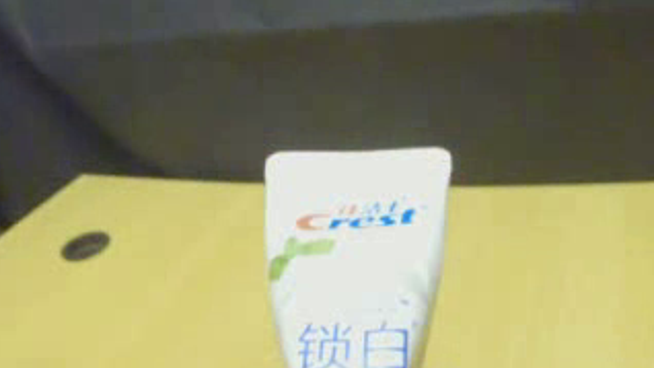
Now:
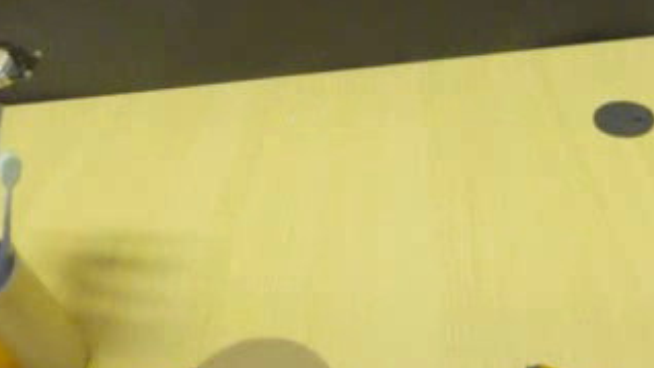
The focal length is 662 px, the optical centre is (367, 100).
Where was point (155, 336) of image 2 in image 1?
out of view
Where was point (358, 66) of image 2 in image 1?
out of view
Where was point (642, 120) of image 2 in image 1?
out of view
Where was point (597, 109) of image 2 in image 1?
out of view
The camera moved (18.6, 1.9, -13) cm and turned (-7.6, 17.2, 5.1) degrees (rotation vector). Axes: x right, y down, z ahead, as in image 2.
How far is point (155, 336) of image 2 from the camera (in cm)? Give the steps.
Same point in image 1: out of view, so can't triangulate
Estimated depth ≈ 40.6 cm
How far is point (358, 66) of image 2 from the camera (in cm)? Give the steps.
Same point in image 1: out of view, so can't triangulate
Estimated depth ≈ 67.3 cm
